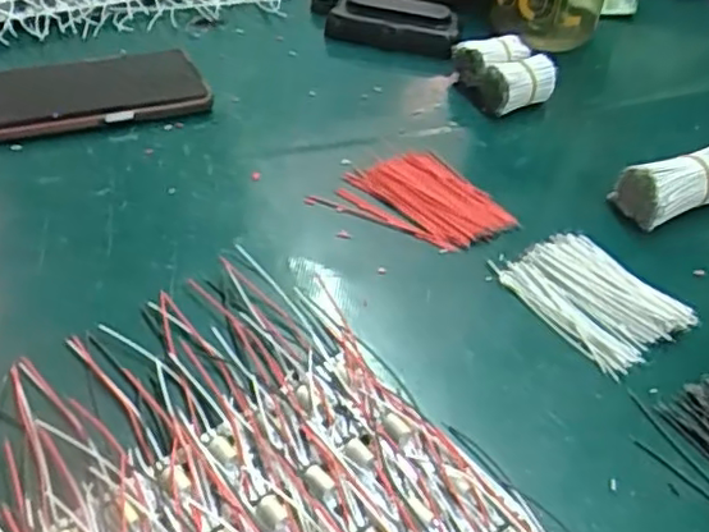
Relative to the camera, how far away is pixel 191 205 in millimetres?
438

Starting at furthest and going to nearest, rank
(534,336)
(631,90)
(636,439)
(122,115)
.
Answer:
(631,90)
(122,115)
(534,336)
(636,439)

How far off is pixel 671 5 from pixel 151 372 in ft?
1.898

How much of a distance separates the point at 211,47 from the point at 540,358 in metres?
0.355

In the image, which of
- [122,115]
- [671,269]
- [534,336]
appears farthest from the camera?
[122,115]

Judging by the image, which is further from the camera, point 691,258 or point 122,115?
point 122,115

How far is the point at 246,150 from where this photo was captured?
1.579ft

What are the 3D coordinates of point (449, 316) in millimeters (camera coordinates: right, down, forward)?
(49, 26, 389)

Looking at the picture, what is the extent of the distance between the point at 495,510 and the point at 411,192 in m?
0.207

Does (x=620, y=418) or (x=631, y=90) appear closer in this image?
(x=620, y=418)

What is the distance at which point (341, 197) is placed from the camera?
0.451 metres

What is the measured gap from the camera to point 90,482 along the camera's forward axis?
11.67 inches

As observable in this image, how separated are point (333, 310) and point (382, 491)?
0.102m

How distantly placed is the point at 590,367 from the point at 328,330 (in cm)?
13.1

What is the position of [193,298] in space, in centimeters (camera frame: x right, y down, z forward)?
(-8.1, 1.6, 37.9)

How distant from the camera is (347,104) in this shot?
0.529 m

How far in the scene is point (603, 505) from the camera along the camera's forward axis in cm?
31.7

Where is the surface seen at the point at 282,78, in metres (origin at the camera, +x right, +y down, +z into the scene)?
(-0.053, -0.137, 0.549)

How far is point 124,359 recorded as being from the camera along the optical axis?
0.346 meters

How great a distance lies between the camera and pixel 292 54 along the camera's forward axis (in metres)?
0.577

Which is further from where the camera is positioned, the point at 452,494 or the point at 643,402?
the point at 643,402

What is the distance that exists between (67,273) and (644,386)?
0.295m

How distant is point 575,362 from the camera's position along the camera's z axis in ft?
1.229
